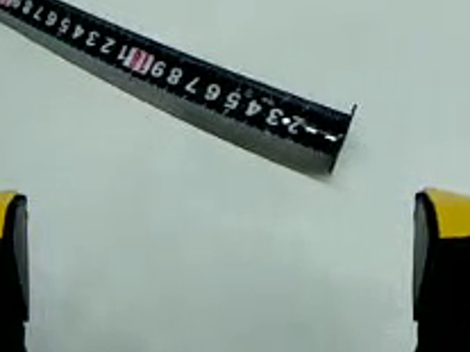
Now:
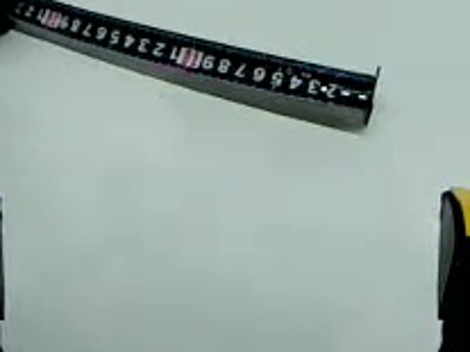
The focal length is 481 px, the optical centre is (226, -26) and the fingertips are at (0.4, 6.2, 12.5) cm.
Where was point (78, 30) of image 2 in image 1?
[29, 12]
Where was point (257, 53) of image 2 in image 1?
[214, 67]
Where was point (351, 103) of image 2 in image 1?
[314, 144]
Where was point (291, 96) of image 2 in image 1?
[245, 125]
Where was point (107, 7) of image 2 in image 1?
out of view
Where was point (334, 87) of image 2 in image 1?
[299, 121]
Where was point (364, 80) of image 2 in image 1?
[335, 118]
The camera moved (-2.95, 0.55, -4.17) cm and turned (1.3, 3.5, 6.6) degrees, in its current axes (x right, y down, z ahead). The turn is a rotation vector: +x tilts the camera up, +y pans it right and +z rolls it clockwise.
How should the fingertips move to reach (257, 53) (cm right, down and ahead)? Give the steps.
Same point in image 1: (214, 67)
Lens distortion: small
With the camera's turn undone = (214, 67) rotated by (-1.3, -3.5, -6.6) degrees = (196, 81)
Shift in x = 196 - 257 = -61 px
Pixels from centre = 196 - 226 = -30 px
Depth = (focal length * move right - pixels from centre * move ahead) / shift = (481 * (-2.95) - (-30) * (-4.17)) / (-61) = (-1418.95 - 125.1) / (-61) = -1544.05 / (-61) = 25.3 cm
Right of the camera = (x - centre x) * depth / focal length = (257 - 226) * 25.3 / 481 = 1.6 cm
Down from the camera = (y - centre y) * depth / focal length = (53 - (-26)) * 25.3 / 481 = 4.2 cm
Offset = (right, down, depth) - fingertips = (1.6, 4.2, 25.3) - (0.4, 6.2, 12.5) = (1.2, -2.0, 12.8) cm
Between the fingers? no
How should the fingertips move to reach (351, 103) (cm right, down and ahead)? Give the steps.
Same point in image 1: (314, 144)
Lens distortion: large, but it mostly cancels out here
With the camera's turn undone = (314, 144) rotated by (-1.3, -3.5, -6.6) degrees = (304, 145)
Shift in x = 304 - 351 = -47 px
Pixels from centre = 304 - 226 = 78 px
Depth = (focal length * move right - pixels from centre * move ahead) / shift = (481 * (-2.95) - 78 * (-4.17)) / (-47) = (-1418.95 - (-325.26)) / (-47) = -1093.69 / (-47) = 23.3 cm
Right of the camera: about 6.4 cm
Down from the camera: about 6.6 cm
Offset = (right, down, depth) - fingertips = (6.4, 6.6, 23.3) - (0.4, 6.2, 12.5) = (6.0, 0.4, 10.8) cm
Between the fingers? no
